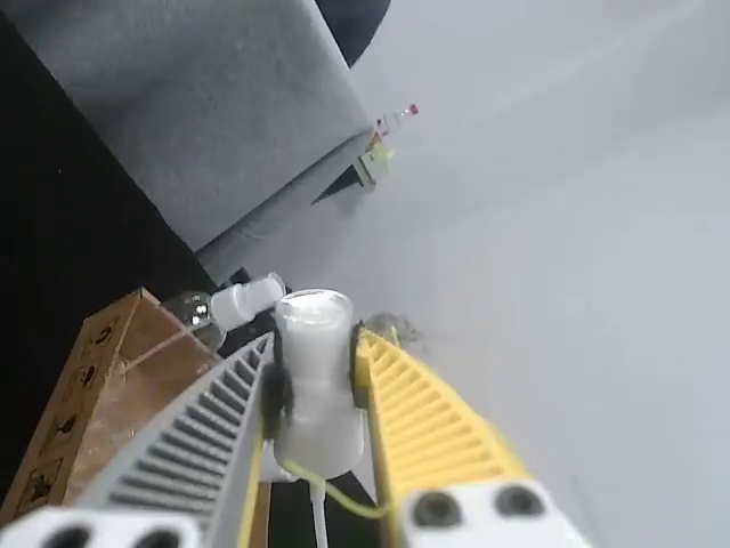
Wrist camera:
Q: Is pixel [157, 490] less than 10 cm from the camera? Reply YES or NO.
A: YES
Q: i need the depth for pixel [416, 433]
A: 9.7 cm
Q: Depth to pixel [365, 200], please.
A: 183.1 cm
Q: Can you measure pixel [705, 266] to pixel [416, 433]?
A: 113.7 cm
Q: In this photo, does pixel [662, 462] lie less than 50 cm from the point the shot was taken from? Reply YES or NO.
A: NO
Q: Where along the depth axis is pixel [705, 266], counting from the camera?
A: 101.1 cm
